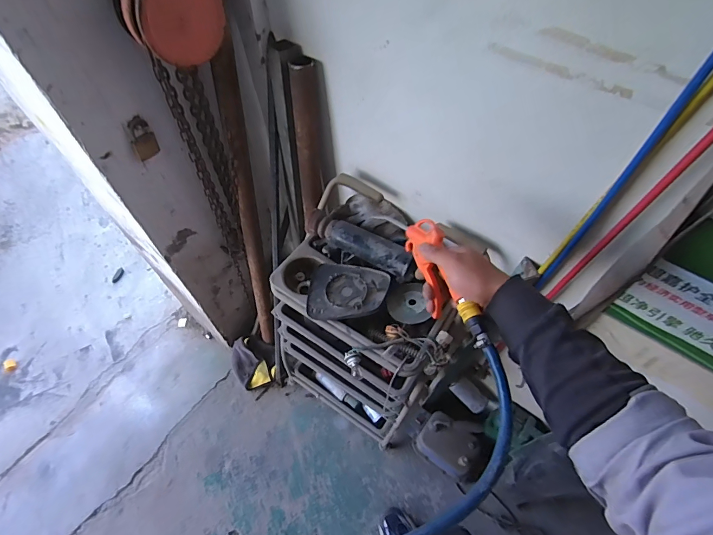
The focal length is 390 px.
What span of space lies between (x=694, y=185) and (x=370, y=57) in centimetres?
49.2

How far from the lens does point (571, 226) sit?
0.631m

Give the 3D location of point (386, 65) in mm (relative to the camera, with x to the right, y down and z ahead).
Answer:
(50, -334, 639)

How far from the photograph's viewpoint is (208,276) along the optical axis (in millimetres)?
1135

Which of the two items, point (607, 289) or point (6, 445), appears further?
point (6, 445)

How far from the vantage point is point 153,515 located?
122.9cm

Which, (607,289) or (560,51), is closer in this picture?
(560,51)

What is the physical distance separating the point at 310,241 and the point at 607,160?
1.876 feet

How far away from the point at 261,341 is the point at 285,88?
3.069ft

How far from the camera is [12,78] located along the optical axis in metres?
0.692

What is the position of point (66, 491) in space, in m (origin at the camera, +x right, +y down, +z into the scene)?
(-0.949, 0.733, 1.264)

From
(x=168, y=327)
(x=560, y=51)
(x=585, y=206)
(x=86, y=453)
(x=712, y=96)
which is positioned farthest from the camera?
(x=168, y=327)

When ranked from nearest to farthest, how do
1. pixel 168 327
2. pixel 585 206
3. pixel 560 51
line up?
1. pixel 560 51
2. pixel 585 206
3. pixel 168 327

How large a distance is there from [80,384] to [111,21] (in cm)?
137.0

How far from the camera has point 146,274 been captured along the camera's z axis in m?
1.761

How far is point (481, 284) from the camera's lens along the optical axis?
0.466 metres

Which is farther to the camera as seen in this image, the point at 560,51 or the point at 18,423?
the point at 18,423

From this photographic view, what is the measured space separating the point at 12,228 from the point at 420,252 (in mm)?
2366

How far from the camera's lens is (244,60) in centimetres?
79.6

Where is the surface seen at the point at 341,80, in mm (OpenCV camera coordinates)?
(-28, -349, 722)

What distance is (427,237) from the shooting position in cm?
54.7

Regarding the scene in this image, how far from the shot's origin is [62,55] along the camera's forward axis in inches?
23.30

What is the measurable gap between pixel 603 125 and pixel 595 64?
0.078m
